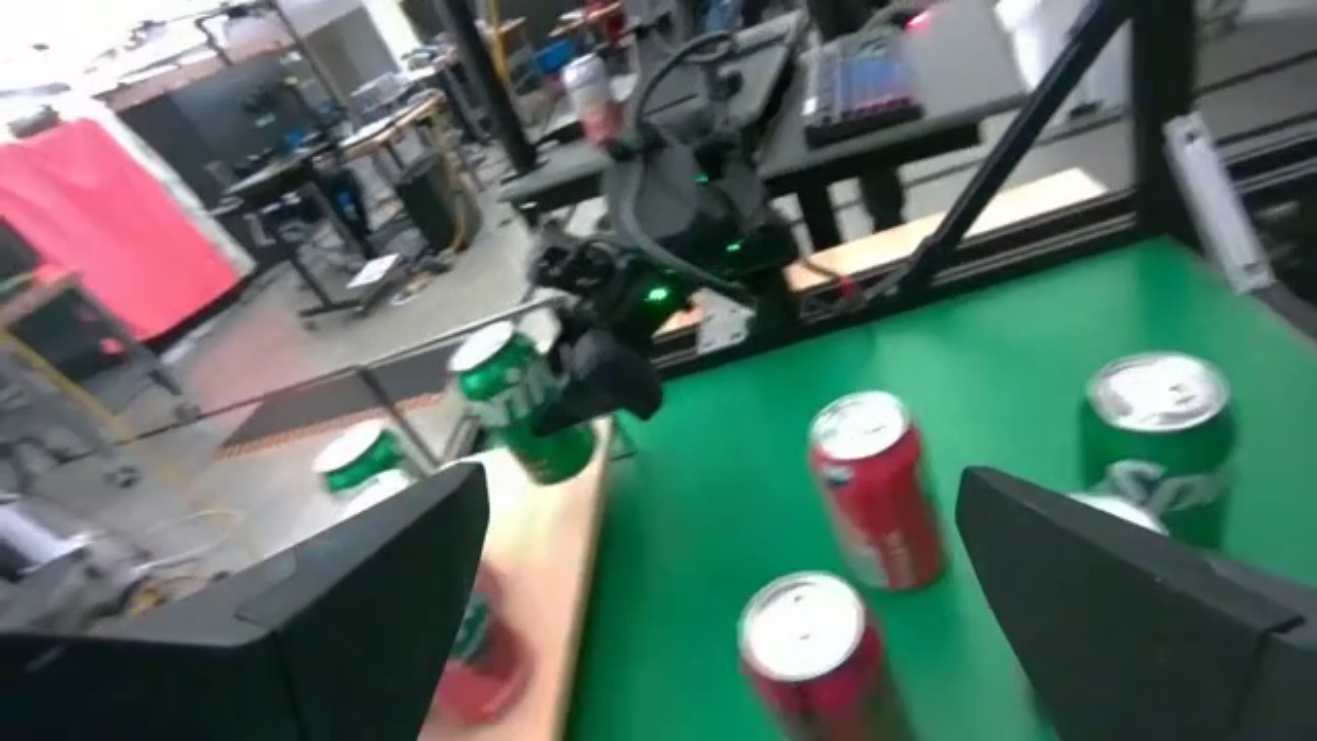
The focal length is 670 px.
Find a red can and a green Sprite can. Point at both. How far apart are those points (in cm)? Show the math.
Red can: at (867, 451), depth ≈ 36.6 cm
Green Sprite can: at (509, 387), depth ≈ 46.4 cm
Offset in the image plane ≈ 22.1 cm
Depth offset = 46.4 − 36.6 = 9.8 cm
Total distance = √(offset in the image plane² + depth offset²) = √(22.1² + 9.8²) = 24.2 cm
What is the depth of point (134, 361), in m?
3.884
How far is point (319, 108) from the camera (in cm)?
396.0
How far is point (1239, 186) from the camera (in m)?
0.584
